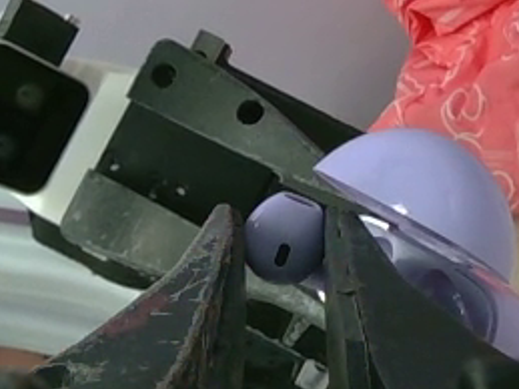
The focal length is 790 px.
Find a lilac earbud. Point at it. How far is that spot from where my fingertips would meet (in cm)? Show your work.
Where the fingertips would meet: pixel (296, 222), depth ~ 14.9 cm
Lilac earbud: pixel (287, 223), depth ~ 13.9 cm
Forward = object depth - fingertip depth = 13.9 - 14.9 = -1.0 cm
Right of the fingertips ~ -0.1 cm
Down from the fingertips ~ -0.1 cm
Straight-line distance = sqrt(forward**2 + right**2 + down**2) = sqrt((-1.0)**2 + (-0.1)**2 + (-0.1)**2) = 1.0 cm
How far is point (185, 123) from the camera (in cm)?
20.3
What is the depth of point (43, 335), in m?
0.445
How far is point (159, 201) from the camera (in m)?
0.208
